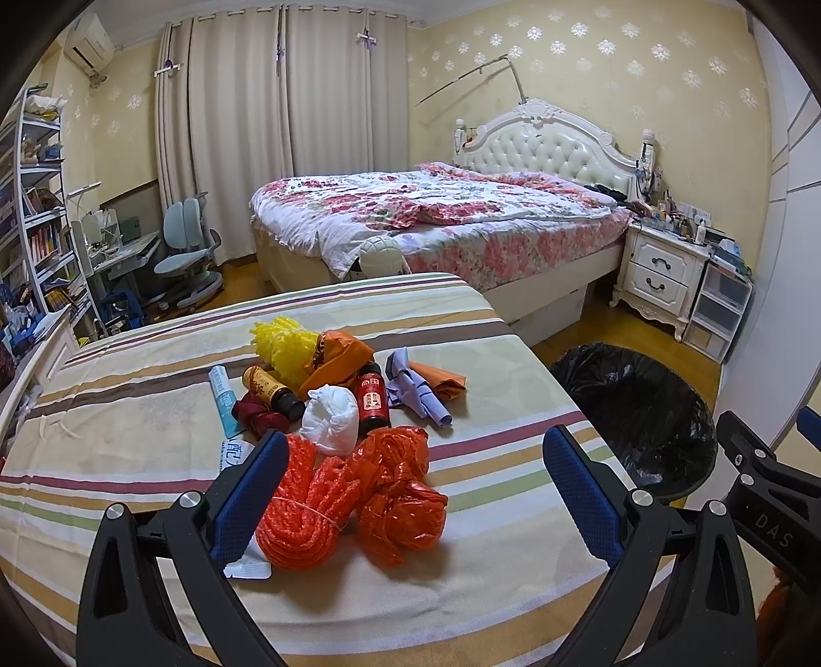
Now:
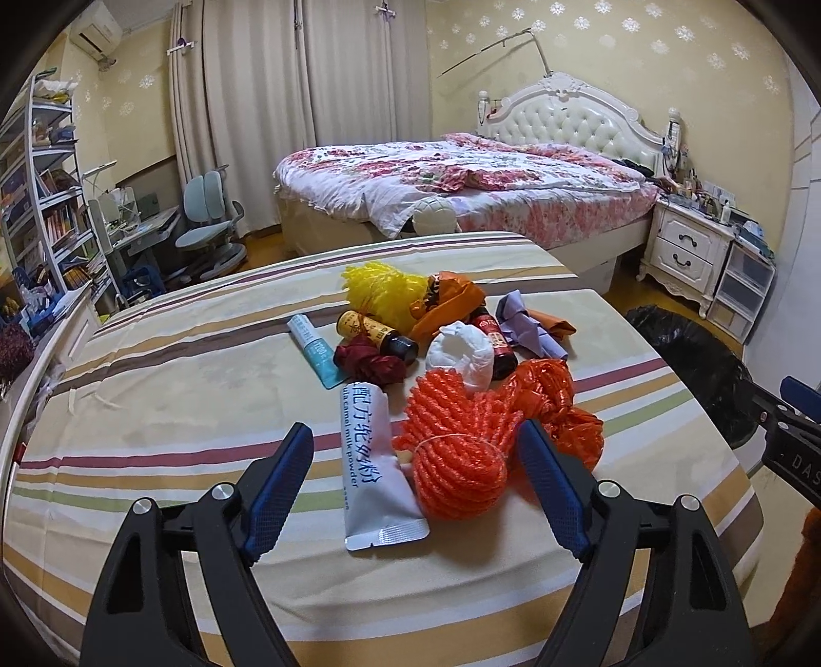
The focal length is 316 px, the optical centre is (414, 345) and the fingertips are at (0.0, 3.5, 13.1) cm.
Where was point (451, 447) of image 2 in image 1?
[272, 509]
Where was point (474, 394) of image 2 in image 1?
[325, 458]
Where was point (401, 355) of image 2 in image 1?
[285, 412]
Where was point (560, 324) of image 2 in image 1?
[446, 382]
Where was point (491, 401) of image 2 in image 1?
[328, 469]
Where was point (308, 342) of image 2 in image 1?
[220, 393]
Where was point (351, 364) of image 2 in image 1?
[241, 419]
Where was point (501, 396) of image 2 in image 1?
[345, 463]
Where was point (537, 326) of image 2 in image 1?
[420, 385]
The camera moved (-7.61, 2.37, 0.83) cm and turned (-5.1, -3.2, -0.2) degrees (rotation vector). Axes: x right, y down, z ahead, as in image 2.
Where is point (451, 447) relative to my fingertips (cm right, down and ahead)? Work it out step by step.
Same point in image 1: (272, 509)
Lens distortion: too large to triangulate
Estimated depth ≈ 12.8 cm
Right of the camera ≈ 1.5 cm
Down from the camera ≈ 4.3 cm
From the fingertips = (right, down, depth) − fingertips = (1.5, 4.3, 12.8) − (0.0, 3.5, 13.1) = (1.5, 0.8, -0.3) cm
Between the fingers? yes
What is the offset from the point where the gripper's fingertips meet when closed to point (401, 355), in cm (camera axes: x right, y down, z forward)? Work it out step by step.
Same point in image 1: (285, 412)
Lens distortion: too large to triangulate
Estimated depth ≈ 22.3 cm
Right of the camera = (x − centre x) × depth ÷ focal length = (401 − 414) × 22.3 ÷ 316 = -0.9 cm
Down from the camera = (y − centre y) × depth ÷ focal length = (355 − 345) × 22.3 ÷ 316 = 0.7 cm
From the fingertips = (right, down, depth) − fingertips = (-0.9, 0.7, 22.3) − (0.0, 3.5, 13.1) = (-0.9, -2.8, 9.2) cm
Between the fingers? no
